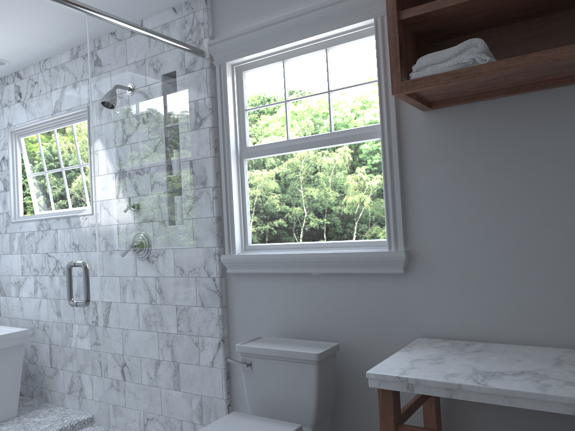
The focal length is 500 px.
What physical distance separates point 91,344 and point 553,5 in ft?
14.9

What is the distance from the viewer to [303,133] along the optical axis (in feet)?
50.5

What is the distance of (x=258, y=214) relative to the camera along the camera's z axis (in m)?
15.1

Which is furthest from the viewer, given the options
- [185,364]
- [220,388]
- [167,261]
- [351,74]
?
[351,74]

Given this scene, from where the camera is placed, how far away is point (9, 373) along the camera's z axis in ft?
14.4

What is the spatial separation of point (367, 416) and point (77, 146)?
15.9 ft

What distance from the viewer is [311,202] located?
48.8ft

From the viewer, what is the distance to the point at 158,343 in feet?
15.8

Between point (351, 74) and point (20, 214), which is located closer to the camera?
point (20, 214)

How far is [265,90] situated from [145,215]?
1125cm

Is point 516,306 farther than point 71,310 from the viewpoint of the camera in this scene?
No

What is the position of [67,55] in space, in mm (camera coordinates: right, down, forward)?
(-2715, -1980, 6150)

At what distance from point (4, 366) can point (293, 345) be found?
3.38m

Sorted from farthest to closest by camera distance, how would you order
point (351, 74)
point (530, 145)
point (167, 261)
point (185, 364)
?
1. point (351, 74)
2. point (167, 261)
3. point (185, 364)
4. point (530, 145)

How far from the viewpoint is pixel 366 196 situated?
572 inches

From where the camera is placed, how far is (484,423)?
1.96m

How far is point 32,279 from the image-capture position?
5.09 m

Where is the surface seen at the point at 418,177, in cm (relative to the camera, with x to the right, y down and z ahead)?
(55, -16, 210)

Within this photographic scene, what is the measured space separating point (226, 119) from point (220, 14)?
0.58m

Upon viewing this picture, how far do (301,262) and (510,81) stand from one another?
1.18 metres

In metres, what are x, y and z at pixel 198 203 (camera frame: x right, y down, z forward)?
(-1.02, -0.14, 5.72)

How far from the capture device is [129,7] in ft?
9.20

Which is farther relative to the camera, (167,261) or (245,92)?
(167,261)
